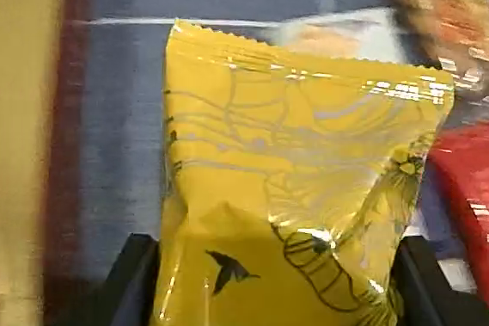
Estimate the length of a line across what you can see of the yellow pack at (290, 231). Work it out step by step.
Physical span ≈ 4.9 cm
Opposite edges: (161, 218), (397, 243)
Span in pixels = √((397 - 161)² + (243 - 218)²) = 237 px
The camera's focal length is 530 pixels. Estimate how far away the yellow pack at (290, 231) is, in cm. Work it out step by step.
Distance = focal length · physical span / span in pixels = 530 · 4.9 / 237 = 11.0 cm
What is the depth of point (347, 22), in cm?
21.5
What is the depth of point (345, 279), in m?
0.099
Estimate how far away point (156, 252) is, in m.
0.105
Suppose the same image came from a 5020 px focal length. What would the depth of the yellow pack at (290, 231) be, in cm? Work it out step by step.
Distance = focal length · physical span / span in pixels = 5020 · 4.9 / 237 = 103.8 cm
